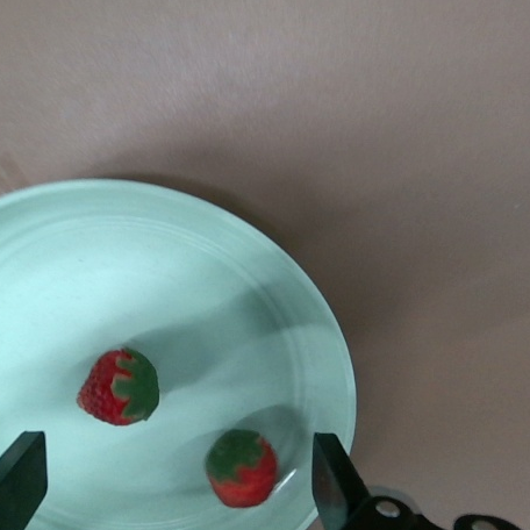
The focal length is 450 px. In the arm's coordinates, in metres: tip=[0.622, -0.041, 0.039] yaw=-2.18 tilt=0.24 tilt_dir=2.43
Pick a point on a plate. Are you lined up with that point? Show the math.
Plate: pixel (57, 273)
Going straight down, the gripper lands at: (187, 385)
Offset right in the picture ≈ -0.052 m
Offset up in the picture ≈ 0.053 m
Picture right, in the arm's axes = (cos(yaw), sin(yaw)) = (cos(-2.18), sin(-2.18)) = (-0.572, -0.820)
Picture up, in the arm's axes = (-sin(yaw), cos(yaw)) = (0.820, -0.572)
Move = offset right · picture right + offset up · picture up = -0.052 · (-0.572, -0.820) + 0.053 · (0.820, -0.572) = (0.073, 0.012) m
Target = tip + move = (0.622, -0.041) + (0.073, 0.012) = (0.695, -0.029) m
Length of the move = √(0.073² + 0.012²) = 0.074 m
Lined up (within 0.02 m)? 0.074 ≥ 0.02, so no
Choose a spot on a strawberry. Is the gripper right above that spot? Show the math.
Strawberry: pixel (119, 394)
Going straight down, the gripper lands at: (187, 385)
Offset right in the picture ≈ -0.025 m
Offset up in the picture ≈ 0.009 m
Picture right, in the arm's axes = (cos(yaw), sin(yaw)) = (cos(-2.18), sin(-2.18)) = (-0.572, -0.820)
Picture up, in the arm's axes = (-sin(yaw), cos(yaw)) = (0.820, -0.572)
Move = offset right · picture right + offset up · picture up = -0.025 · (-0.572, -0.820) + 0.009 · (0.820, -0.572) = (0.022, 0.015) m
Target = tip + move = (0.622, -0.041) + (0.022, 0.015) = (0.644, -0.026) m
Length of the move = √(0.022² + 0.015²) = 0.027 m
Lined up (within 0.02 m)? 0.027 ≥ 0.02, so no
